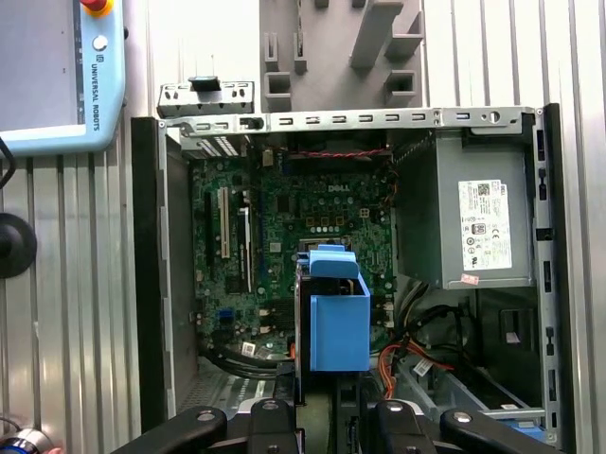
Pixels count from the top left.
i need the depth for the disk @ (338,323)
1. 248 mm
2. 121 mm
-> 2
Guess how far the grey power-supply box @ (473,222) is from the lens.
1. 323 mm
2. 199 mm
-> 1
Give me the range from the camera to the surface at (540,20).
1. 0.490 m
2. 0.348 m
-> 1
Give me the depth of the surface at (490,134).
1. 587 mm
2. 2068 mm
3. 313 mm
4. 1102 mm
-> 3
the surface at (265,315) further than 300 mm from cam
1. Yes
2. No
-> 1
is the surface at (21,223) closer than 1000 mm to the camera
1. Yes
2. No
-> 1
